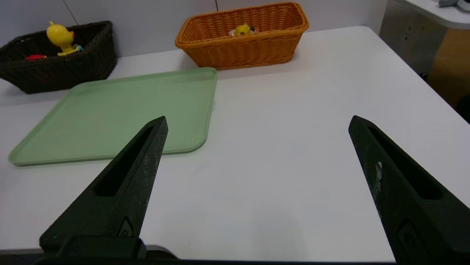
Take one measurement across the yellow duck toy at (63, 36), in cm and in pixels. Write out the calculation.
True span: about 5.9 cm
Endpoints: (51, 42), (73, 32)
Apparent span = sqrt((73 - 51)^2 + (42 - 32)^2) = 24 px
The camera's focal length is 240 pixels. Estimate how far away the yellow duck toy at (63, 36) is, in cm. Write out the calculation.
Distance from the camera = focal length * true span / apparent span = 240 * 5.9 / 24 = 59.0 cm
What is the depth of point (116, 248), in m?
0.055
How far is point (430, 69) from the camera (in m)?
1.444
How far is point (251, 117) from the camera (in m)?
0.427
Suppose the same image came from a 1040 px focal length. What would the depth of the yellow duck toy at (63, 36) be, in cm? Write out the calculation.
Distance from the camera = focal length * true span / apparent span = 1040 * 5.9 / 24 = 255.7 cm
